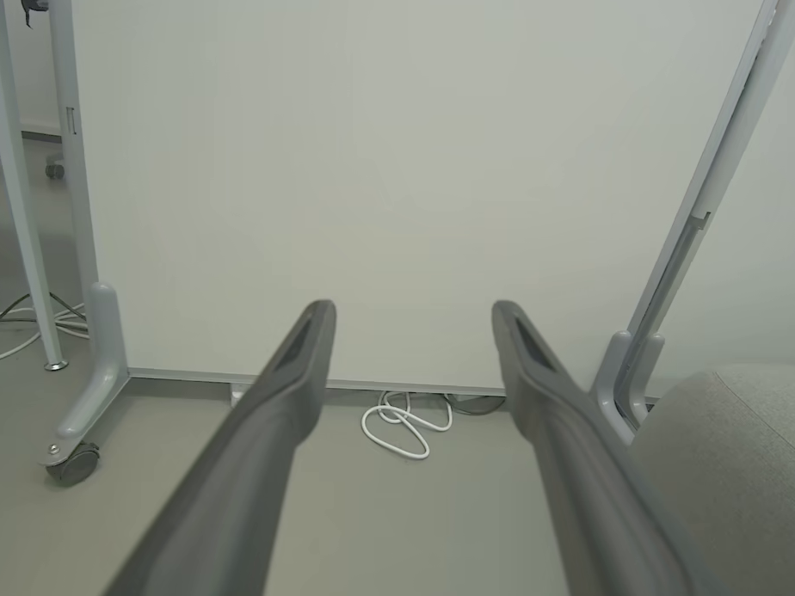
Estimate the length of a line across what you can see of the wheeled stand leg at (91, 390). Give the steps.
Physical size ≈ 28.7 cm
Opposite edges: (66, 484), (117, 300)
Apparent size = √((117 - 66)² + (484 - 300)²) = 191 px
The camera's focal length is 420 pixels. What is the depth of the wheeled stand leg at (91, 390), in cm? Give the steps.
Depth = focal length × physical size / apparent size = 420 × 28.7 / 191 = 63.1 cm
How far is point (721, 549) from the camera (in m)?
0.47
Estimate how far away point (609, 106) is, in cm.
65.6
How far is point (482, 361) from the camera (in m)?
0.84
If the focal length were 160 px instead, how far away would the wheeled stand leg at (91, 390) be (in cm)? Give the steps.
Depth = focal length × physical size / apparent size = 160 × 28.7 / 191 = 24.0 cm
